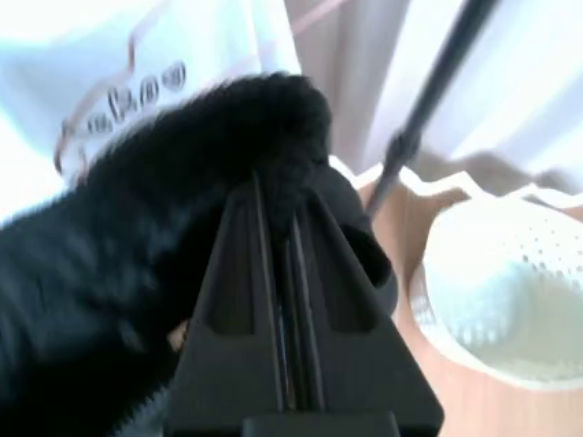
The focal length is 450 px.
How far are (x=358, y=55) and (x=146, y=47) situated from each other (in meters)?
0.428

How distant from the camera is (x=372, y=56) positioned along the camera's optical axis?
2.481 ft

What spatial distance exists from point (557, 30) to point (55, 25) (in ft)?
2.149

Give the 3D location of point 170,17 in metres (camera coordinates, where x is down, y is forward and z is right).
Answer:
(-0.212, 0.452, -0.127)

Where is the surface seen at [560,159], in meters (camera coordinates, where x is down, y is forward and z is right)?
(-0.134, 1.069, 0.601)

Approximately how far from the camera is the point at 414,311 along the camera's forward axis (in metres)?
1.147

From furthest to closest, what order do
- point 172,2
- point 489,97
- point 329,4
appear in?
point 489,97 > point 329,4 > point 172,2

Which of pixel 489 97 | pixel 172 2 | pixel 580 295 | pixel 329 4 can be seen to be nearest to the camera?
pixel 172 2

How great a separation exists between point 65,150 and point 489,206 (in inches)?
36.25

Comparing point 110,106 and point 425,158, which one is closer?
point 110,106

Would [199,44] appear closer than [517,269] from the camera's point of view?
Yes

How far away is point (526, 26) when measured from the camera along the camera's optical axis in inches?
25.84

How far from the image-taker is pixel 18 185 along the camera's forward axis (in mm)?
451

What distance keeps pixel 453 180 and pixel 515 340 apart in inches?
17.16

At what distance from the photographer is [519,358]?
1.102m

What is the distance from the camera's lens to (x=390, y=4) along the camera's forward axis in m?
0.630

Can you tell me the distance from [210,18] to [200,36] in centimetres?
2.3

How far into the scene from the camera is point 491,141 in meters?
1.029

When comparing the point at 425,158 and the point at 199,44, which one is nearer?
the point at 199,44

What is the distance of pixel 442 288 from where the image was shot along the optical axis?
123.6 centimetres

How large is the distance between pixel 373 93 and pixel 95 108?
54.5 cm

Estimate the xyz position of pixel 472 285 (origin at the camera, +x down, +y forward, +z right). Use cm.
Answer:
(17.8, 124.3, 47.6)

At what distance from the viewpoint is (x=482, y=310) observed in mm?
1222
